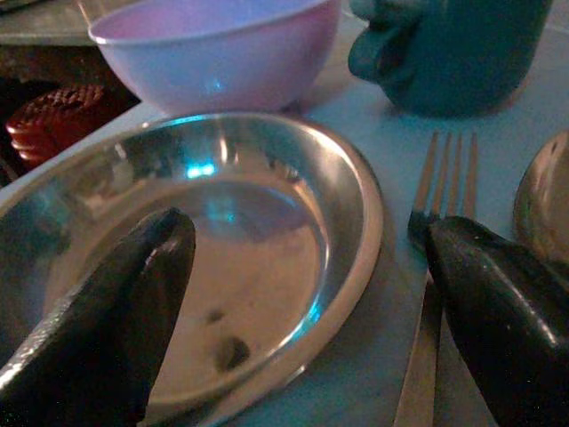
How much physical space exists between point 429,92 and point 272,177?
8.5 centimetres

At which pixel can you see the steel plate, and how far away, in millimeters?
[257, 223], 148 millimeters

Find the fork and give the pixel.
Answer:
(439, 190)

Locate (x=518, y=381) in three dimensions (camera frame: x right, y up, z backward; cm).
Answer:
(4.0, -2.9, -6.2)

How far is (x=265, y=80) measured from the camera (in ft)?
0.566

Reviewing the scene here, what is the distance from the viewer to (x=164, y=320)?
78 millimetres

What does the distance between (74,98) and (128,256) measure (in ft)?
3.615

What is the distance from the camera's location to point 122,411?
0.063m

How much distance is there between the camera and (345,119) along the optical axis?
201mm

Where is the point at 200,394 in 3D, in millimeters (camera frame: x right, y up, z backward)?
(-23, -49, -95)

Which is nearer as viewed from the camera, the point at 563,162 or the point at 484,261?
the point at 484,261

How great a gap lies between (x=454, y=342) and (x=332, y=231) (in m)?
0.056

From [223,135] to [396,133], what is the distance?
86mm

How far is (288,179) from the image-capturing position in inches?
6.02

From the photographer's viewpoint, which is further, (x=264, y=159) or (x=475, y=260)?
(x=264, y=159)

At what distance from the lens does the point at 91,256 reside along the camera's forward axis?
6.04 inches

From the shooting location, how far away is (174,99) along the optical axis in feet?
0.575

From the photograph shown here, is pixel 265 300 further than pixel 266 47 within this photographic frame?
No

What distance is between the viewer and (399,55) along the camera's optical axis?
15.5cm
